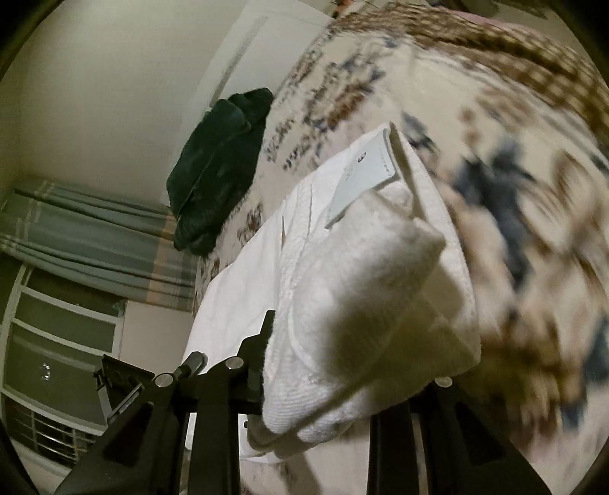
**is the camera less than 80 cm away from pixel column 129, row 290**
No

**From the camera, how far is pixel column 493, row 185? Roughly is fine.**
16 cm

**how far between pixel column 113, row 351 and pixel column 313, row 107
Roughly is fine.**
213 cm

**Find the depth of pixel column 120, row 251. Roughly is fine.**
165 cm

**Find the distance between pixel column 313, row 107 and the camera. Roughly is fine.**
57 cm

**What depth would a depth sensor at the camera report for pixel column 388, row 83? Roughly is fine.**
32 cm

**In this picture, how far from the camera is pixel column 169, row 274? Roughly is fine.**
184 cm

